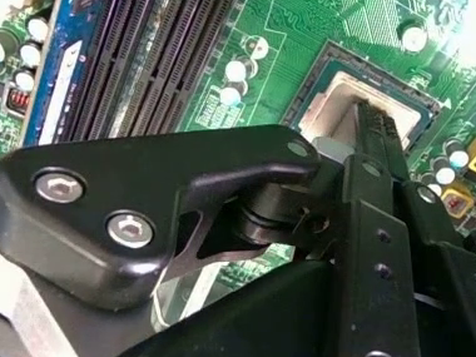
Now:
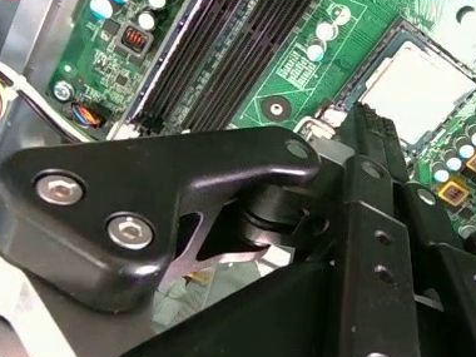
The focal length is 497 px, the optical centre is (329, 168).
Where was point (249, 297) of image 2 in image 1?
on the gripper
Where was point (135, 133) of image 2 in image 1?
hidden
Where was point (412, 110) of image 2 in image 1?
hidden
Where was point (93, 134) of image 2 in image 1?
hidden
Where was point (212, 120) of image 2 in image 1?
hidden
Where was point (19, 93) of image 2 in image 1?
out of view
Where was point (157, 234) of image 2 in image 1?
on the gripper
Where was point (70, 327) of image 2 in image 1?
on the gripper
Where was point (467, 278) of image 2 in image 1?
on the gripper
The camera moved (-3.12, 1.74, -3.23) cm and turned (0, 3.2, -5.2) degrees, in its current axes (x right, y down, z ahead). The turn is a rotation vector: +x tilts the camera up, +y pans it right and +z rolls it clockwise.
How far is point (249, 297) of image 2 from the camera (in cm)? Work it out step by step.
Match in image 1: it moves with the camera, so can't triangulate
Estimated depth: about 7.4 cm
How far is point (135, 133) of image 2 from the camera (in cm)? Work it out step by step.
Match in image 1: hidden, so can't triangulate
Estimated depth: about 19.3 cm
